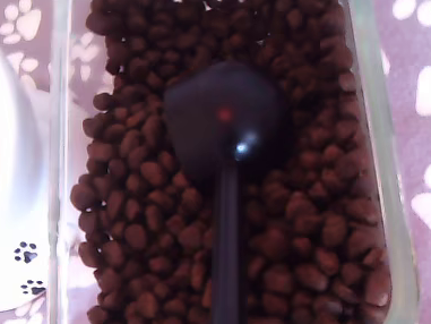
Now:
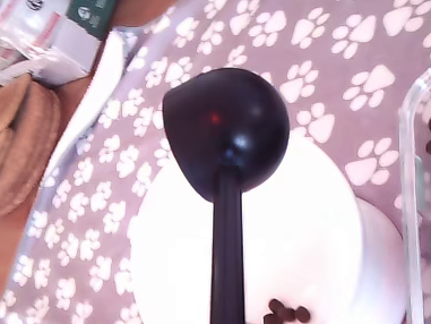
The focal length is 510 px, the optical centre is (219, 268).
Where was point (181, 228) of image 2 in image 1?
out of view
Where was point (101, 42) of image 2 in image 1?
out of view
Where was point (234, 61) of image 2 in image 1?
out of view
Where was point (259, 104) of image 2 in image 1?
out of view
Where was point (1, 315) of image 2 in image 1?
out of view
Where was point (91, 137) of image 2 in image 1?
out of view
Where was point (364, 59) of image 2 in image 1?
out of view
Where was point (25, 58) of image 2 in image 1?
out of view
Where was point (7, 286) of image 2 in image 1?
out of view
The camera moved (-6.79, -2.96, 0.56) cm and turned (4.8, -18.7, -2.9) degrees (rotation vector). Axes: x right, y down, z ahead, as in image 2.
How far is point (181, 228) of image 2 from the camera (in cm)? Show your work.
In image 1: out of view, so can't triangulate
Estimated depth ≈ 28.6 cm
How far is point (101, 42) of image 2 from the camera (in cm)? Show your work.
In image 1: out of view, so can't triangulate
Estimated depth ≈ 62.8 cm
